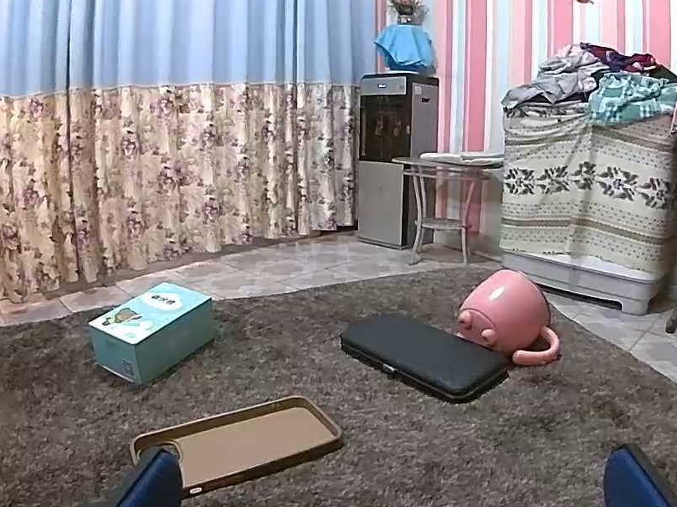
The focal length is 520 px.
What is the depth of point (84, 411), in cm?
37.5
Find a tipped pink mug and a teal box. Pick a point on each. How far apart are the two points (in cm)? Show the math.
Tipped pink mug: pixel (507, 315), depth: about 47.2 cm
Teal box: pixel (151, 329), depth: about 42.8 cm
Difference across the image: about 32.1 cm
Depth difference = 47.2 - 42.8 = 4.4 cm
Distance = sqrt(difference across the image^2 + depth difference^2) = sqrt(32.1^2 + 4.4^2) = 32.4 cm
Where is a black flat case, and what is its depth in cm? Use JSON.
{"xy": [423, 354], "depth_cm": 46.9}
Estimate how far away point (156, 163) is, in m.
2.339
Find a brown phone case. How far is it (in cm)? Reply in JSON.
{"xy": [243, 441], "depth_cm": 36.1}
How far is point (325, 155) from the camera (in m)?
3.034
